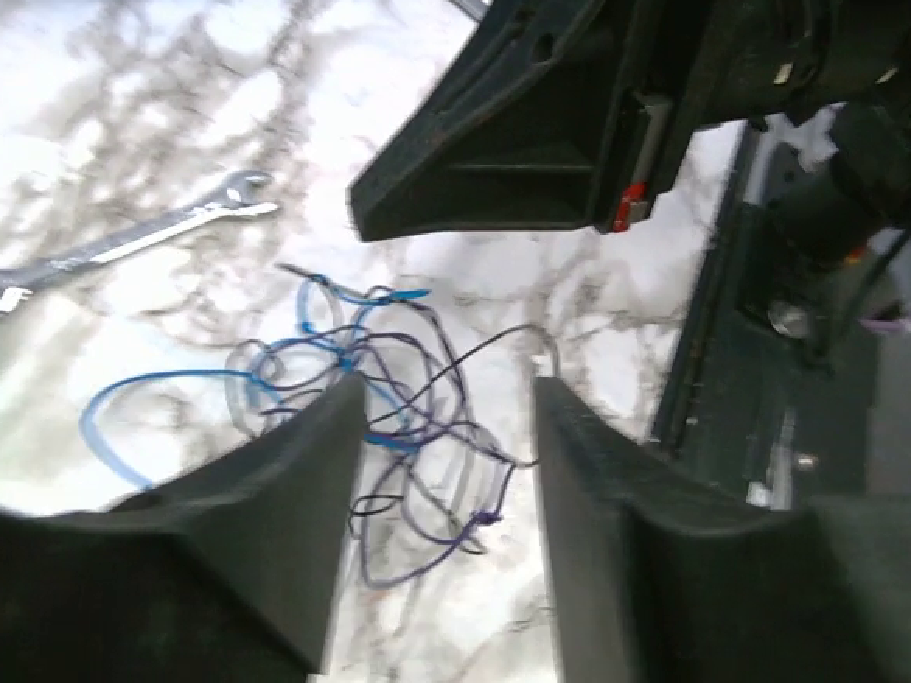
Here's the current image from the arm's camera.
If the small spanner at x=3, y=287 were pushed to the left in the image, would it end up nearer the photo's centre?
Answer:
No
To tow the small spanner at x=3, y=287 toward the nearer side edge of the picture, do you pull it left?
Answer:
Yes
